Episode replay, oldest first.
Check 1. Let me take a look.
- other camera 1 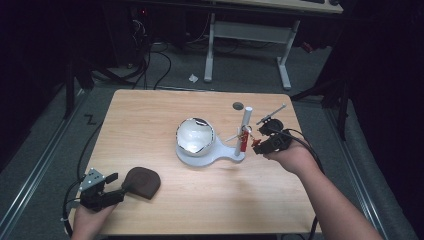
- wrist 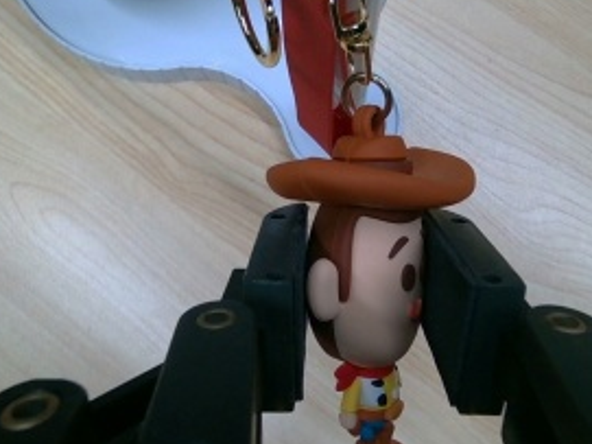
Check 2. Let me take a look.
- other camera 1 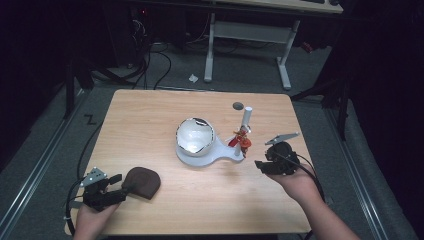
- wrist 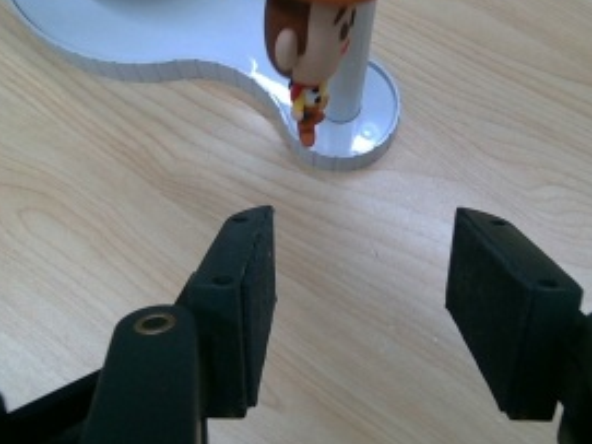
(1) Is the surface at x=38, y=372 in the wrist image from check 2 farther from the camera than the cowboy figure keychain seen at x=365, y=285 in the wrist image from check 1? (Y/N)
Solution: Y
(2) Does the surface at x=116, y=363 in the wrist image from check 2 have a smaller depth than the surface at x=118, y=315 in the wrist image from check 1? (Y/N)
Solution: Y
